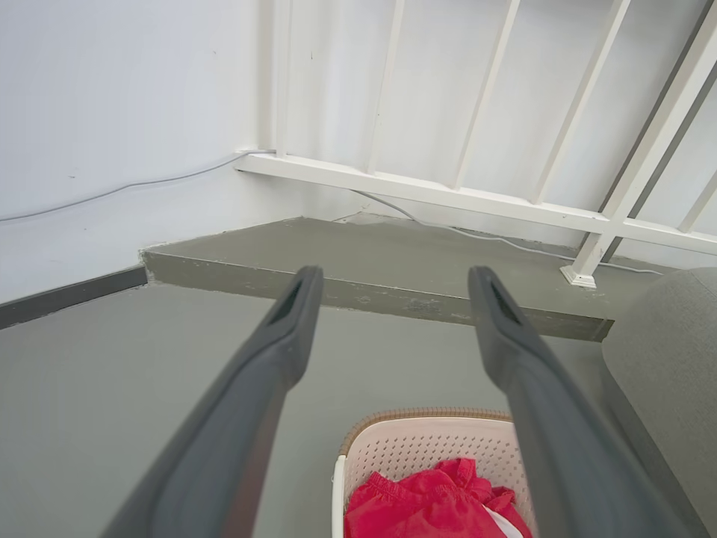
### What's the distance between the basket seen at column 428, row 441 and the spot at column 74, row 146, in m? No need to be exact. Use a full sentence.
The straight-line distance between the basket seen at column 428, row 441 and the spot at column 74, row 146 is 0.67 metres.

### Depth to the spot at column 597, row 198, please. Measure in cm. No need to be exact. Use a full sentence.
In this image, the depth of the spot at column 597, row 198 is roughly 100 centimetres.

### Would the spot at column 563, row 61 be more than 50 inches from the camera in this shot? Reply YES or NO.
NO.

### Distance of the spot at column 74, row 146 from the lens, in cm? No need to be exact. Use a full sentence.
The spot at column 74, row 146 appears at a camera distance of 56 centimetres.

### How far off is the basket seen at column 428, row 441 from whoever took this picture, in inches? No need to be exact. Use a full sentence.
The basket seen at column 428, row 441 lies at roughly 19 inches from the camera.

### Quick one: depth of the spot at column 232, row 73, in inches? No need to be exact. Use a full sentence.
The range from the camera to the spot at column 232, row 73 is 26 inches.

